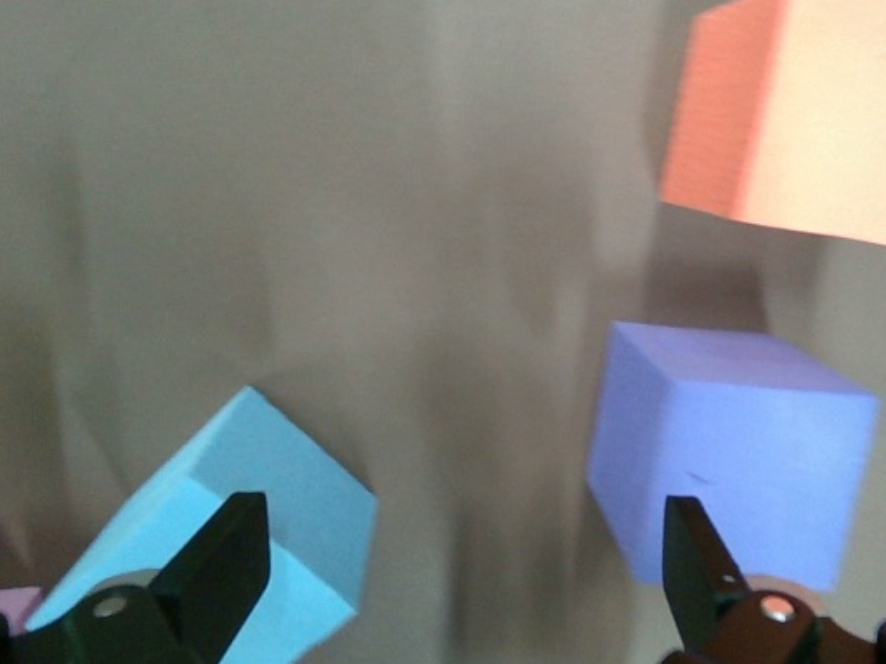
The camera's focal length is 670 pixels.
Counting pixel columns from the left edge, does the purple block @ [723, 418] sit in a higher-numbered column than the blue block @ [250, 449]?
yes
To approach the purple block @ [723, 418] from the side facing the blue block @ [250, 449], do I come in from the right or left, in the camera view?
left
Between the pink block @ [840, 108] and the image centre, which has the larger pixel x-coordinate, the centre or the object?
the object
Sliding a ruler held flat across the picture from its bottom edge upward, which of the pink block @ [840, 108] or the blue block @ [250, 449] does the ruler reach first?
the blue block
